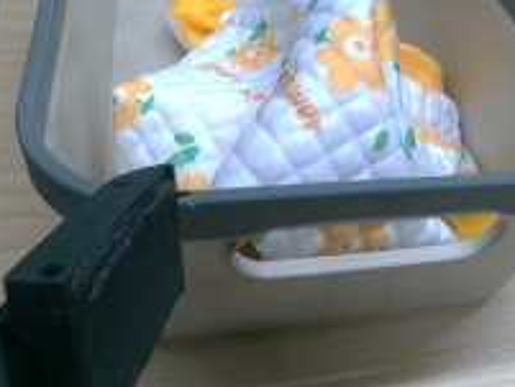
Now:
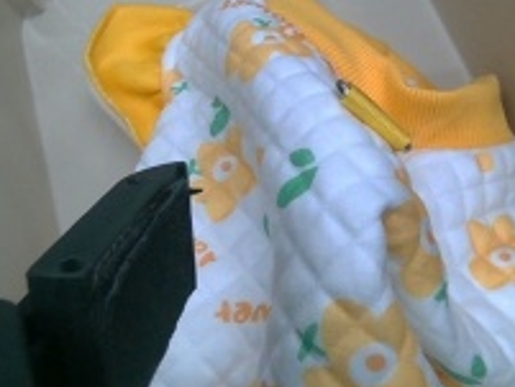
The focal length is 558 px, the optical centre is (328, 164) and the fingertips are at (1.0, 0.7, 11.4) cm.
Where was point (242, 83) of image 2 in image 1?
out of view
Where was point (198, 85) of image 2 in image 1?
[244, 23]
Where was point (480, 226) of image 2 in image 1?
[420, 126]
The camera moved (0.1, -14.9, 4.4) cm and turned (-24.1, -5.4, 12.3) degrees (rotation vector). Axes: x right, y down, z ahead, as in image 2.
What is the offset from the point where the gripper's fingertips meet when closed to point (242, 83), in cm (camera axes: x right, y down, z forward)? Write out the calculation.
In image 1: out of view, so can't triangulate
Depth ≈ 15.8 cm
Right of the camera = (x − centre x) × depth / focal length = (242 − 328) × 15.8 / 558 = -2.4 cm
Down from the camera = (y − centre y) × depth / focal length = (83 − 164) × 15.8 / 558 = -2.3 cm
From the fingertips = (right, down, depth) − fingertips = (-2.4, -2.3, 15.8) − (1.0, 0.7, 11.4) = (-3.4, -3.0, 4.4) cm
Between the fingers? no
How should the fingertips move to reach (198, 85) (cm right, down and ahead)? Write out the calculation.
In image 1: (244, 23)
Lens distortion: small
Corrected for the turn = (244, 23) rotated by (24.1, 5.4, -12.3) degrees = (222, -247)
Disparity in y = -247 − 85 = -332 px
Pixels from centre = -247 − 164 = -411 px
Depth = (focal length × move down − pixels from centre × move ahead) / disparity = (558 × (-14.9) − (-411) × 4.4) / (-332) = (-8314.2 − (-1808.4)) / (-332) = -6505.8 / (-332) = 19.6 cm
Right of the camera = (x − centre x) × depth / focal length = (198 − 328) × 19.6 / 558 = -4.6 cm
Down from the camera = (y − centre y) × depth / focal length = (85 − 164) × 19.6 / 558 = -2.8 cm
From the fingertips = (right, down, depth) − fingertips = (-4.6, -2.8, 19.6) − (1.0, 0.7, 11.4) = (-5.6, -3.5, 8.2) cm
Between the fingers? no
